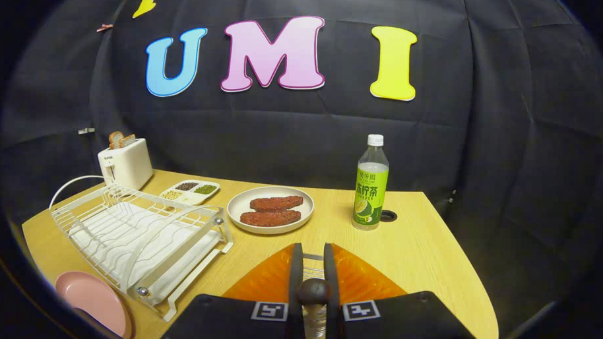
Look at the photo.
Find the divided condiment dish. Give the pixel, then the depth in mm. 190,191, 574 millimeters
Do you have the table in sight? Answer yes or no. Yes
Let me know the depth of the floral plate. I'd need a view that shows the floral plate, and this one doesn't.
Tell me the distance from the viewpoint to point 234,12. Depth: 563 millimeters.
